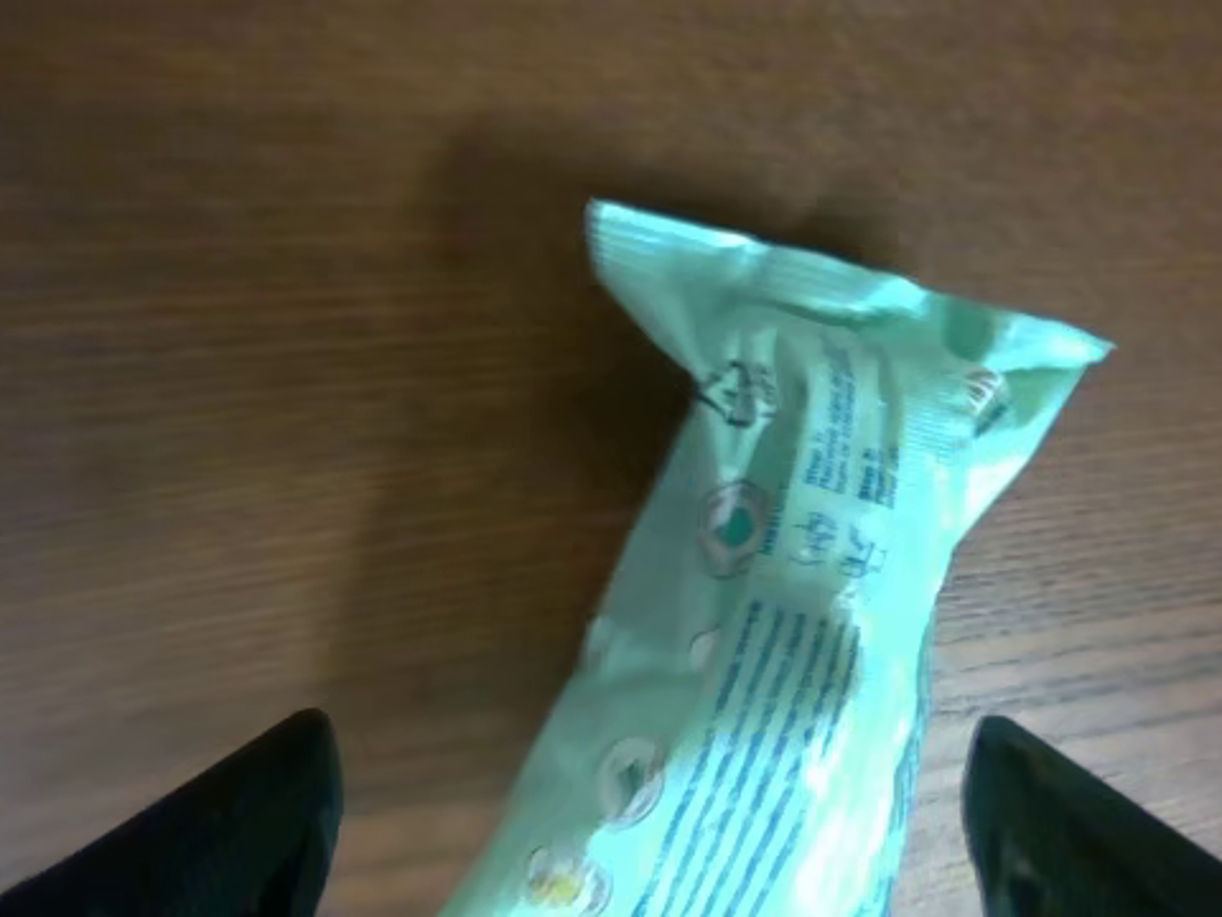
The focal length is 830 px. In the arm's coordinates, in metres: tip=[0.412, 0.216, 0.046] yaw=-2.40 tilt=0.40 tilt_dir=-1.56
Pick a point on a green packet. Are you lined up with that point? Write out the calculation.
Green packet: pixel (714, 790)
Spot straight below the gripper: (616, 707)
Offset right in the picture ≈ 0.010 m
Offset up in the picture ≈ -0.008 m
Picture right, in the arm's axes = (cos(yaw), sin(yaw)) = (cos(-2.40), sin(-2.40)) = (-0.737, -0.675)
Picture up, in the arm's axes = (-sin(yaw), cos(yaw)) = (0.675, -0.737)
Move = offset right × picture right + offset up × picture up = 0.010 × (-0.737, -0.675) + (-0.008) × (0.675, -0.737) = (-0.013, -0.001) m
Target = tip + move = (0.412, 0.216) + (-0.013, -0.001) = (0.399, 0.215) m
Length of the move = √((-0.013)² + (-0.001)²) = 0.013 m
Lined up (within 0.02 m)? 0.013 < 0.02, so yes
